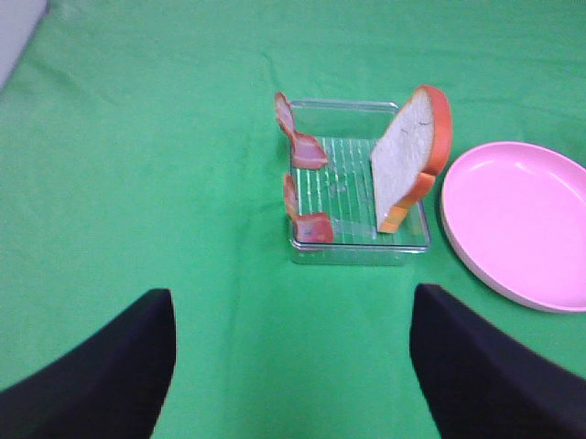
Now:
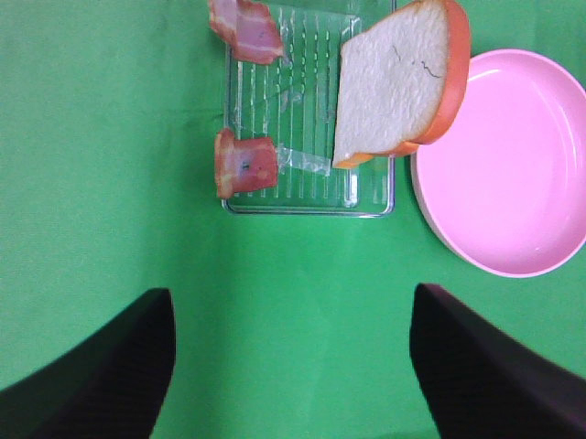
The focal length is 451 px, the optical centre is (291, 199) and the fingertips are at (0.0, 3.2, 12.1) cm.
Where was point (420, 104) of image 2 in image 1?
[423, 144]
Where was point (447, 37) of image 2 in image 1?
[430, 100]
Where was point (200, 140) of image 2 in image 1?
[272, 218]
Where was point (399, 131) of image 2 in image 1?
[415, 169]
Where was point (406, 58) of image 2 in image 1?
[410, 128]
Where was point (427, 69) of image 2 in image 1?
[423, 124]
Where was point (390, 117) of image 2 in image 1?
[408, 167]
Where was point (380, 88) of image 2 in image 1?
[398, 157]
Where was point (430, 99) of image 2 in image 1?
[428, 136]
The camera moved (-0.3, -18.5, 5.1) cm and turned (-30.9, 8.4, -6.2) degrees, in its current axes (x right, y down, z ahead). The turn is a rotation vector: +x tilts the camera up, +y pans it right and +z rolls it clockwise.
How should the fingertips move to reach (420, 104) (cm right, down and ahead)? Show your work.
In image 1: (423, 144)
Lens distortion: small
Without the rotation = (423, 144) rotated by (30.9, -8.4, 6.2) degrees = (396, -127)
Shift in y = -127 - 104 = -231 px
Pixels from centre = -127 - 199 = -326 px
Depth = (focal length * move down - pixels from centre * move ahead) / shift = (451 * (-18.5) - (-326) * 5.1) / (-231) = (-8343.5 - (-1662.6)) / (-231) = -6680.9 / (-231) = 28.9 cm
Right of the camera = (x - centre x) * depth / focal length = (420 - 291) * 28.9 / 451 = 8.3 cm
Down from the camera = (y - centre y) * depth / focal length = (104 - 199) * 28.9 / 451 = -6.1 cm
From the fingertips = (right, down, depth) - fingertips = (8.3, -6.1, 28.9) - (0.0, 3.2, 12.1) = (8.3, -9.3, 16.8) cm
Between the fingers? no
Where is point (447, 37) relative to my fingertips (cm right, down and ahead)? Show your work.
In image 1: (430, 100)
Lens distortion: small
Without the rotation = (430, 100) rotated by (30.9, -8.4, 6.2) degrees = (419, -193)
Shift in y = -193 - 37 = -230 px
Pixels from centre = -193 - 199 = -392 px
Depth = (focal length * move down - pixels from centre * move ahead) / shift = (451 * (-18.5) - (-392) * 5.1) / (-230) = (-8343.5 - (-1999.2)) / (-230) = -6344.3 / (-230) = 27.6 cm
Right of the camera: about 9.4 cm
Down from the camera: about -9.8 cm
From the fingertips = (right, down, depth) - fingertips = (9.4, -9.8, 27.6) - (0.0, 3.2, 12.1) = (9.4, -13.0, 15.5) cm
Between the fingers? no
